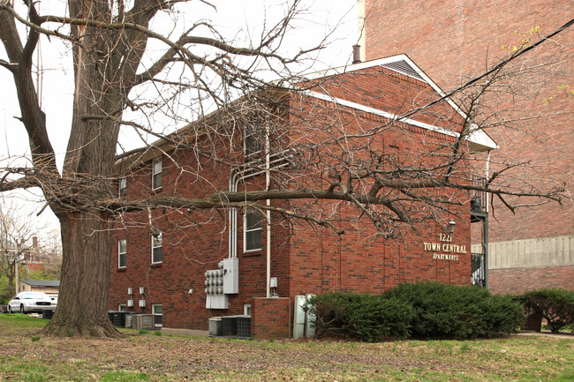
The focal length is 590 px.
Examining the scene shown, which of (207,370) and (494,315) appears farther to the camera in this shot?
(494,315)

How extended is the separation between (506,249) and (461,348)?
1869 cm

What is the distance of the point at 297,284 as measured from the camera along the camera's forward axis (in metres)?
14.9

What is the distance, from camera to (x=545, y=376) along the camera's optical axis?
9.27 meters

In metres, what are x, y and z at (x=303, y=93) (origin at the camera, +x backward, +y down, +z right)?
(-10.11, -1.68, 0.28)

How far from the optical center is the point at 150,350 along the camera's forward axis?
10.2 meters

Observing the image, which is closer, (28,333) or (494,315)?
(28,333)

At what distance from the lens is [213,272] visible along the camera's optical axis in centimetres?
1750

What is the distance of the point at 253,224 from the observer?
16859 millimetres

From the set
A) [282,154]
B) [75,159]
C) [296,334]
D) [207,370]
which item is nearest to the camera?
[207,370]

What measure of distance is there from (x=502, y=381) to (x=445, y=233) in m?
9.50

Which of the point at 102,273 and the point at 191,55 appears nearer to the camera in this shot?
the point at 191,55

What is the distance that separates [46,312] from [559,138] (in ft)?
77.0

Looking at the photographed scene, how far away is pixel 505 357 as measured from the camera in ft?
36.7

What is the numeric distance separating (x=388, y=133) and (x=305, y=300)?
5.92m

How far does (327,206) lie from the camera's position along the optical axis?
49.4 ft

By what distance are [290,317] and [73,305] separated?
5280 mm

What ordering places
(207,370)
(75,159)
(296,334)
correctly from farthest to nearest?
(296,334) → (75,159) → (207,370)

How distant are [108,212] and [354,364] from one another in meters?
6.19

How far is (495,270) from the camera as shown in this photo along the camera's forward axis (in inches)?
1185

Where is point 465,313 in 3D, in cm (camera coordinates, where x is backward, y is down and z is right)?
(-1504, 313, 457)

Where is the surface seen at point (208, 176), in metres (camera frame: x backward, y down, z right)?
(-18.81, -0.45, -2.50)

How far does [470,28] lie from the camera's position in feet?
109
